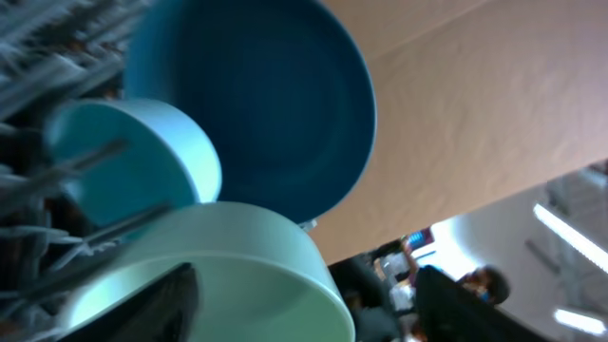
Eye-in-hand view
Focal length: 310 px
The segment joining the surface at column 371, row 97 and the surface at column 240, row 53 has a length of 11.1 cm.
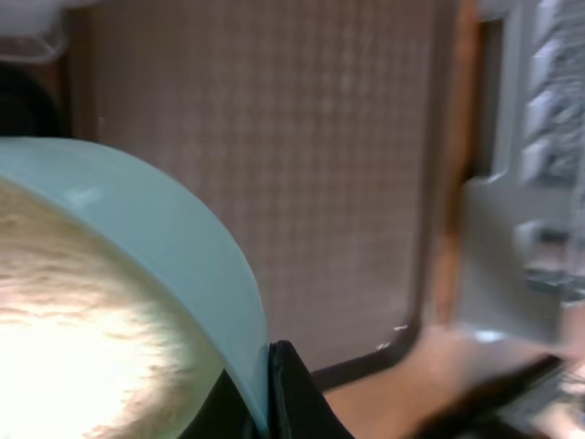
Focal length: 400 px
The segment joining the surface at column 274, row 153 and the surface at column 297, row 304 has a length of 12.0 cm.
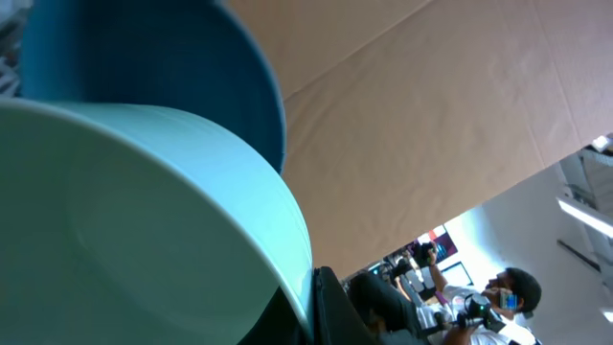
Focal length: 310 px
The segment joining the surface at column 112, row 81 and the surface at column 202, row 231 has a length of 18.1 cm.
